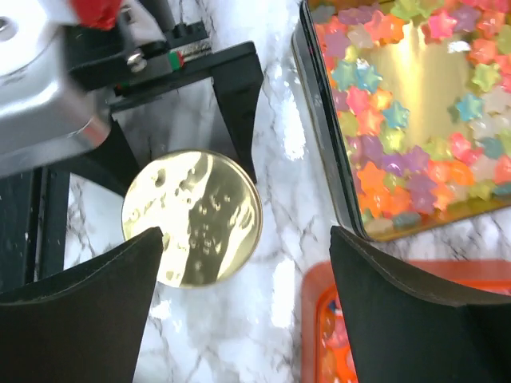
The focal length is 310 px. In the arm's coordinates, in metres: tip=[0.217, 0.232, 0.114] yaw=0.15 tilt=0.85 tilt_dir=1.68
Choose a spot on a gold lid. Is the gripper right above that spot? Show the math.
Gold lid: at (196, 195)
Spot straight below the gripper: (244, 225)
Offset right in the image ≈ -0.029 m
Offset up in the image ≈ 0.017 m
Image right, in the arm's axes = (cos(yaw), sin(yaw)) = (cos(0.15), sin(0.15)) = (0.989, 0.149)
Image up, in the arm's axes = (-sin(yaw), cos(yaw)) = (-0.149, 0.989)
Move = offset right · image right + offset up · image up = -0.029 · (0.989, 0.149) + 0.017 · (-0.149, 0.989) = (-0.031, 0.012) m
New position = tip + move = (0.217, 0.232) + (-0.031, 0.012) = (0.186, 0.244) m
Distance to move = √((-0.031)² + 0.012²) = 0.033 m
Lined up (within 0.02 m)? 0.033 ≥ 0.02, so no
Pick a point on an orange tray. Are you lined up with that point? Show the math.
Orange tray: at (490, 275)
Spot straight below the gripper: (244, 225)
Offset right in the image ≈ 0.177 m
Offset up in the image ≈ -0.045 m
Image right, in the arm's axes = (cos(yaw), sin(yaw)) = (cos(0.15), sin(0.15)) = (0.989, 0.149)
Image up, in the arm's axes = (-sin(yaw), cos(yaw)) = (-0.149, 0.989)
Move = offset right · image right + offset up · image up = 0.177 · (0.989, 0.149) + (-0.045) · (-0.149, 0.989) = (0.182, -0.018) m
New position = tip + move = (0.217, 0.232) + (0.182, -0.018) = (0.399, 0.214) m
Distance to move = √(0.182² + (-0.018)²) = 0.183 m
Lined up (within 0.02 m)? 0.183 ≥ 0.02, so no
